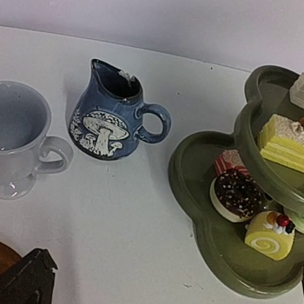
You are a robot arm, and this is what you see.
The straight-line distance between the white mug at column 2, row 136 and the dark-blue pot at column 109, row 118 is 0.118 m.
Along the camera's viewing axis, the white mug at column 2, row 136 is 0.263 m out.
To fit around the dark-blue pot at column 109, row 118, the fingers should spread 0.111 m.
